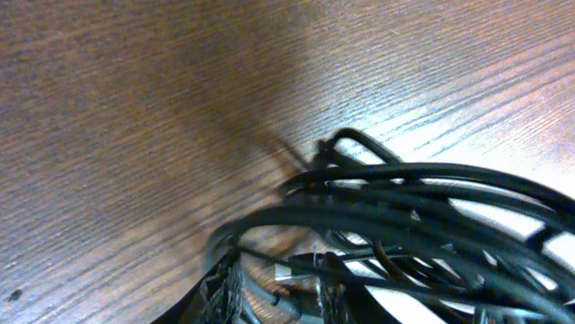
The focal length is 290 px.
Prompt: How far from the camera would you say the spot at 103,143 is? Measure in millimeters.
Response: Approximately 99 millimeters.

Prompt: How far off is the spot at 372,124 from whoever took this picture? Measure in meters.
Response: 0.142 meters from the camera.

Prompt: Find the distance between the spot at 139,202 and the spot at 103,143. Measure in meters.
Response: approx 0.024 meters

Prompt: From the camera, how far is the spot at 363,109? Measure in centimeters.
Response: Looks like 13.9 centimeters.

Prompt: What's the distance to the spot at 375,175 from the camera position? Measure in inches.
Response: About 5.5 inches from the camera.

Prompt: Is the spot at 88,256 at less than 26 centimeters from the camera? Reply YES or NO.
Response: YES

